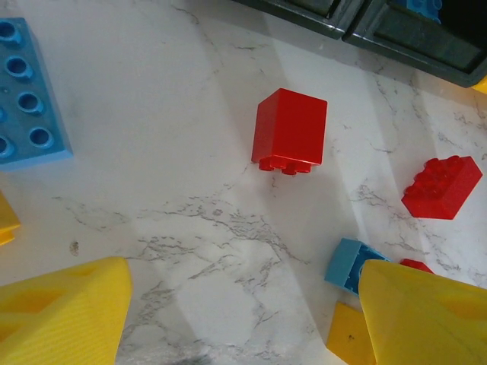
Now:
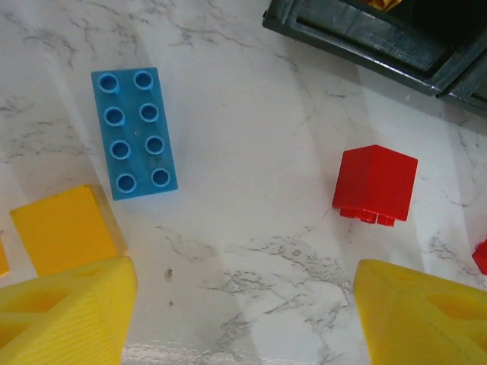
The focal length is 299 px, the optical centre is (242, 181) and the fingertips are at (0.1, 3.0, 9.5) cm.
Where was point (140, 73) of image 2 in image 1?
[1, 23]
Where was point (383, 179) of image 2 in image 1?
[292, 123]
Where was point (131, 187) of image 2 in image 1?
[3, 150]
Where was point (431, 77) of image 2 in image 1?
[332, 18]
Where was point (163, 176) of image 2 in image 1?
[43, 136]
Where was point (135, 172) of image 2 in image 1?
[8, 134]
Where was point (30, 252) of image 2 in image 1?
out of view
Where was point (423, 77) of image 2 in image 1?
[324, 18]
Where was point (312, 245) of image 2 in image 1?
[234, 203]
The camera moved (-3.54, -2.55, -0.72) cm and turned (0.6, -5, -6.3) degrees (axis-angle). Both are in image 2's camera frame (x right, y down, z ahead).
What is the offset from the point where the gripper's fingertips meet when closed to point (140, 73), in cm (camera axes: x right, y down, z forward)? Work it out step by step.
Match in image 1: (1, 23)
Lens distortion: small
With the camera's turn undone = (1, 23) rotated by (-0.6, 5, 6.3) degrees = (59, 14)
Disparity in x = 59 - 140 = -81 px
Pixels from centre = 59 - 242 = -183 px
Depth = (focal length × move right - pixels from centre × move ahead) / disparity = (299 × (-3.54) - (-183) × (-0.72)) / (-81) = (-1058.46 - 131.76) / (-81) = -1190.22 / (-81) = 14.7 cm
Right of the camera = (x - centre x) × depth / focal length = (140 - 242) × 14.7 / 299 = -5.0 cm
Down from the camera = (y - centre y) × depth / focal length = (73 - 181) × 14.7 / 299 = -5.3 cm
Offset = (right, down, depth) - fingertips = (-5.0, -5.3, 14.7) - (0.1, 3.0, 9.5) = (-5.1, -8.3, 5.2) cm
Would the fingertips close on that exact spot? no
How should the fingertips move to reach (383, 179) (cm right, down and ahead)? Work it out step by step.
Match in image 1: (292, 123)
Lens distortion: small
With the camera's turn undone = (292, 123) rotated by (-0.6, 5, 6.3) degrees = (325, 133)
Disparity in x = 325 - 383 = -58 px
Pixels from centre = 325 - 242 = 83 px
Depth = (focal length × move right - pixels from centre × move ahead) / disparity = (299 × (-3.54) - 83 × (-0.72)) / (-58) = (-1058.46 - (-59.76)) / (-58) = -998.7 / (-58) = 17.2 cm
Right of the camera = (x - centre x) × depth / focal length = (383 - 242) × 17.2 / 299 = 8.1 cm
Down from the camera = (y - centre y) × depth / focal length = (179 - 181) × 17.2 / 299 = -0.1 cm
Offset = (right, down, depth) - fingertips = (8.1, -0.1, 17.2) - (0.1, 3.0, 9.5) = (8.0, -3.1, 7.7) cm
Would the fingertips close on that exact spot? no
